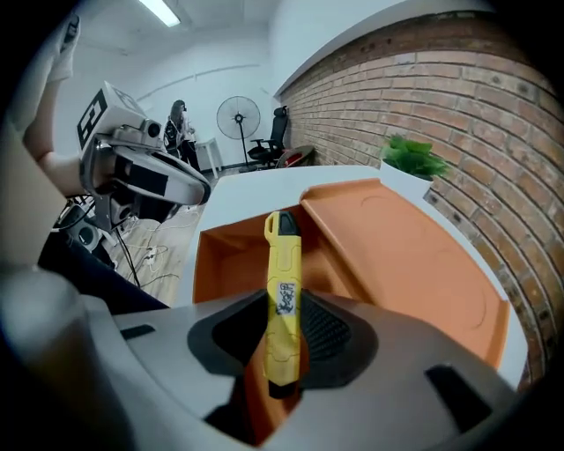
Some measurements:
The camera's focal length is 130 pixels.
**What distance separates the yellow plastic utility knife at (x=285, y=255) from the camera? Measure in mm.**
108

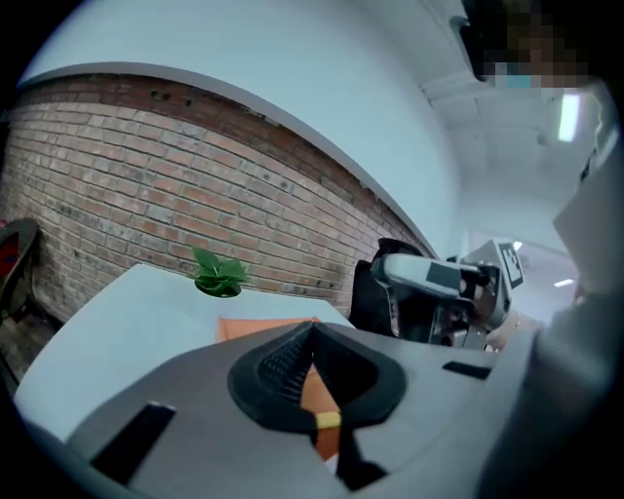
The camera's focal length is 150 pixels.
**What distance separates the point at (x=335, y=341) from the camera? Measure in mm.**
79

